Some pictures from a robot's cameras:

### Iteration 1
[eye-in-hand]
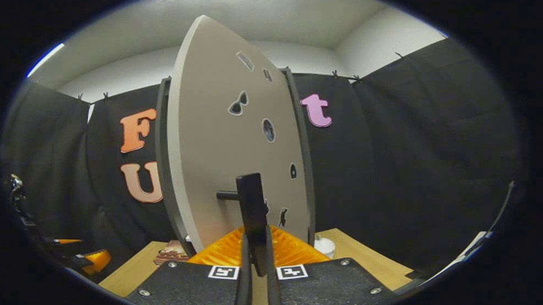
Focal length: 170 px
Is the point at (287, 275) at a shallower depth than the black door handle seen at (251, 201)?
Yes

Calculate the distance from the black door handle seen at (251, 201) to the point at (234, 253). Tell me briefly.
~4.9 centimeters


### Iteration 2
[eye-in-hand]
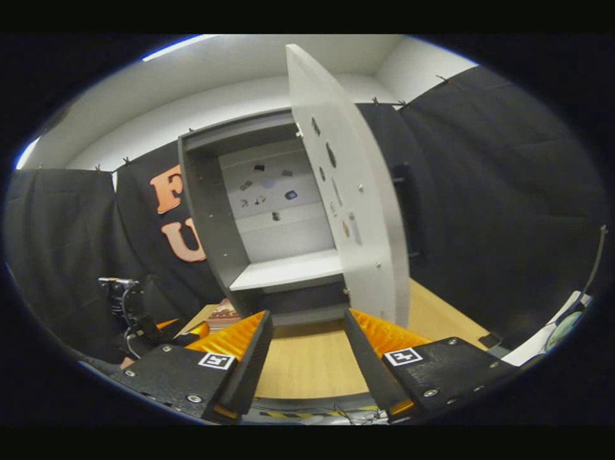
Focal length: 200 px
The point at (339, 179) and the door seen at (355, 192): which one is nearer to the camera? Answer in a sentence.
That would be the door seen at (355, 192).

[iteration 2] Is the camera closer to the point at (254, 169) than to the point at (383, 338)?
No

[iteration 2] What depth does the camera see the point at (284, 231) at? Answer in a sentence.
Its depth is about 93.6 centimeters.

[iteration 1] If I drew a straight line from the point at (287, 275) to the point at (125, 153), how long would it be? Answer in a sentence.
It comes to 94.1 centimeters.

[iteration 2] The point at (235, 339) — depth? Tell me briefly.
Approximately 9.3 centimeters.

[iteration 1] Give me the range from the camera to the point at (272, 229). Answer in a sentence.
It's about 13.3 centimeters away.

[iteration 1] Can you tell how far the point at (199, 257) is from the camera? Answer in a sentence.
It's about 7.6 centimeters away.

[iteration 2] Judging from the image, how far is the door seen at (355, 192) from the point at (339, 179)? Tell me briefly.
Around 6.6 centimeters.

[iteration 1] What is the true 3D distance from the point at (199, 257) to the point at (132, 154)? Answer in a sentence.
They're about 85.8 centimeters apart.

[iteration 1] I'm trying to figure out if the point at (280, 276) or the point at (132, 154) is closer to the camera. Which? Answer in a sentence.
It's the point at (280, 276).

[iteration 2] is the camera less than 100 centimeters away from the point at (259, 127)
Yes

